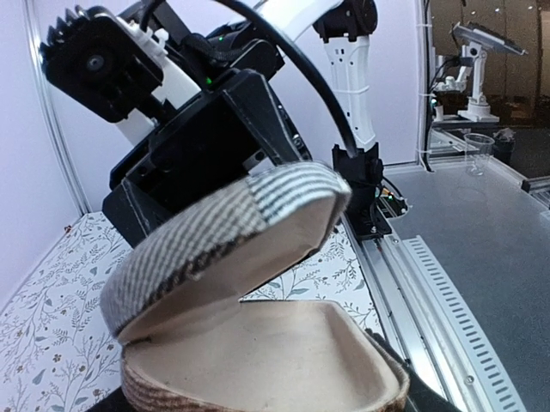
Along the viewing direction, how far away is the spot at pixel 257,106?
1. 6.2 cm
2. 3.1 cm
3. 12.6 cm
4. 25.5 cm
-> 3
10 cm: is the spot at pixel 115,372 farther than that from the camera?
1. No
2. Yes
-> 2
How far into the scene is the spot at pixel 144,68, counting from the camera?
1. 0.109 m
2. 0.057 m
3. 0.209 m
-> 1
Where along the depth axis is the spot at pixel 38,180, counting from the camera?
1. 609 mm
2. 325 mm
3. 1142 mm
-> 1
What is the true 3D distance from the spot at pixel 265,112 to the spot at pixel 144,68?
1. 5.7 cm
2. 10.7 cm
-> 1
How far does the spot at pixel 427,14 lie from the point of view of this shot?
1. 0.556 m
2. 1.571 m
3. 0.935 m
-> 1
